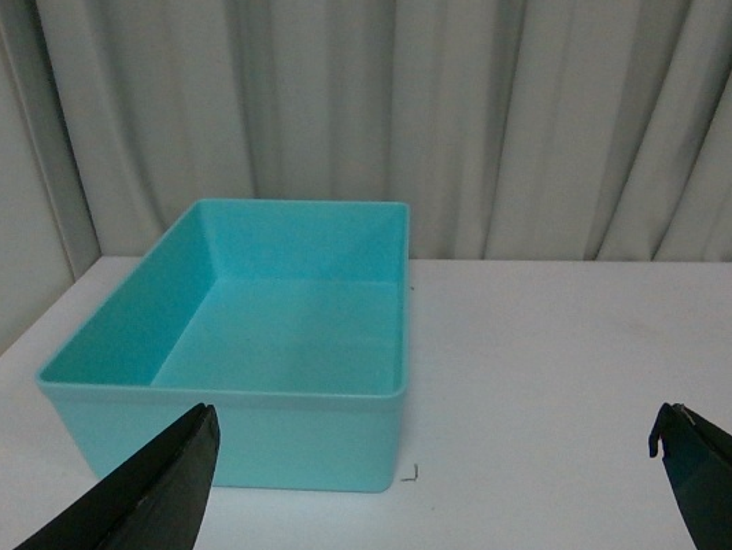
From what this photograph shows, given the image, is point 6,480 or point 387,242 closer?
point 6,480

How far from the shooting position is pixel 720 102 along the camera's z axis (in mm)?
579

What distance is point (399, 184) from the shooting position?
0.63 meters

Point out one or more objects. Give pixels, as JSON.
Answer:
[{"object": "teal bin", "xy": [224, 424]}]

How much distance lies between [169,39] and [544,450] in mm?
529

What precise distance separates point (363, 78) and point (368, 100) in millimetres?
23

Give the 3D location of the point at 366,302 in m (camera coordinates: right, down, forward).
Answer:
(0.001, 0.031, 0.617)

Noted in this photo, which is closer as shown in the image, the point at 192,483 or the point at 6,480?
the point at 192,483

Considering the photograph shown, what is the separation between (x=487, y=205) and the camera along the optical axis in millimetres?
650

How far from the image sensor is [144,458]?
0.269 ft

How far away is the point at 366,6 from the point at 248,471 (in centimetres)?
44.5

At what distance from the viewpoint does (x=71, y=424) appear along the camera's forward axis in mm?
367

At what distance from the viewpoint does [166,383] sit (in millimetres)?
492

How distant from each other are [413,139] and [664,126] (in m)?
0.28

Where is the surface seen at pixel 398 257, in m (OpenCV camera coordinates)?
(0.037, -0.020, 0.628)

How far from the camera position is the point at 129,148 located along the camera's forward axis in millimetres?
618

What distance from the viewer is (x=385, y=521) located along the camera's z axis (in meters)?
0.37

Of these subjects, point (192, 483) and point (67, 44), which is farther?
point (67, 44)
